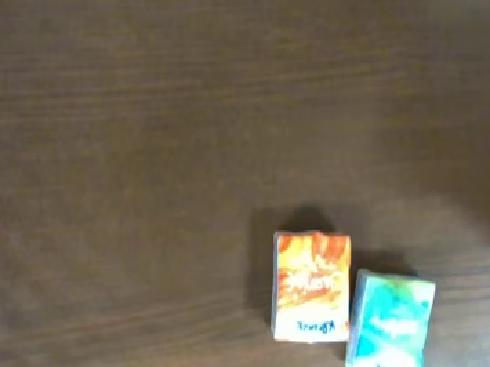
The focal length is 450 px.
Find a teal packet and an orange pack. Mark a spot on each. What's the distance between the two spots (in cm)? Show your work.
Teal packet: at (394, 295), depth ≈ 31.3 cm
Orange pack: at (311, 254), depth ≈ 30.7 cm
Gap across the image ≈ 6.5 cm
Depth gap = 31.3 − 30.7 = 0.6 cm
Straight-line distance = √(gap across the image² + depth gap²) = √(6.5² + 0.6²) = 6.5 cm
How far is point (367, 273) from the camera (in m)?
0.33
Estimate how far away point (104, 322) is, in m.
0.33
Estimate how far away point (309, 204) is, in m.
0.34
